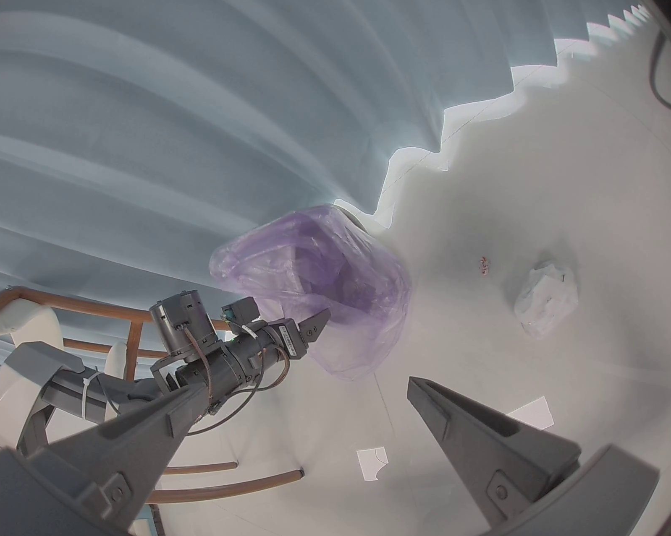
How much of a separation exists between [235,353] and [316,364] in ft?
0.866

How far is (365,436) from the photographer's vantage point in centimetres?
32.3

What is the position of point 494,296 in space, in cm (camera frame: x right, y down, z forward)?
(26.0, 4.2, 31.5)

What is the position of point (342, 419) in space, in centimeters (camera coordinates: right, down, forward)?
(2.0, 28.8, 36.2)

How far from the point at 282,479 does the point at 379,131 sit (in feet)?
2.636

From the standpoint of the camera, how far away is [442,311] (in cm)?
36.6

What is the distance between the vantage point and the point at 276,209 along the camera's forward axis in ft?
1.467

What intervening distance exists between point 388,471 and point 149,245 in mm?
637

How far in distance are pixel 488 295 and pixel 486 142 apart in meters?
0.304

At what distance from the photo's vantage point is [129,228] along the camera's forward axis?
323mm

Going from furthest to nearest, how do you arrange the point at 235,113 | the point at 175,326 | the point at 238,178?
the point at 238,178 > the point at 235,113 > the point at 175,326

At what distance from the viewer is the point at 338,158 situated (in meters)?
0.389

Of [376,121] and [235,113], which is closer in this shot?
[235,113]

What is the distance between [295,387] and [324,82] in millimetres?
619

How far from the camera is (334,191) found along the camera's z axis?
43.5 cm

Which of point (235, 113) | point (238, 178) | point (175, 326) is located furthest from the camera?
point (238, 178)

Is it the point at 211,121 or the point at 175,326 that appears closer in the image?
the point at 175,326

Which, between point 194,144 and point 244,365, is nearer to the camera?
point 244,365

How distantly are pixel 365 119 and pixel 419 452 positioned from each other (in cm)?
60.2

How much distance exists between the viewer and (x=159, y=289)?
1.428 ft

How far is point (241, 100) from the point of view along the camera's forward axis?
0.850ft

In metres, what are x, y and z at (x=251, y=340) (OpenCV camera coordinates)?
(-0.099, 0.086, 0.239)

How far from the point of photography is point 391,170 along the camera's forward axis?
1.707ft
